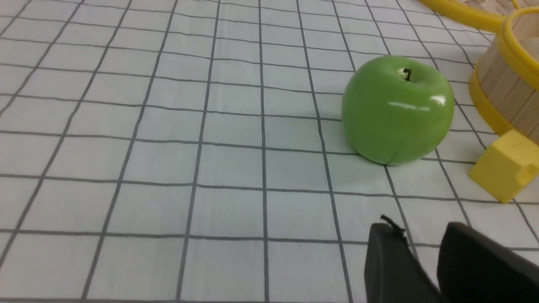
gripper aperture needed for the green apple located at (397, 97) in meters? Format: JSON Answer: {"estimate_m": 0.076}
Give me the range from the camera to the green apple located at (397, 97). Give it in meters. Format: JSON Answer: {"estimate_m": 0.250}
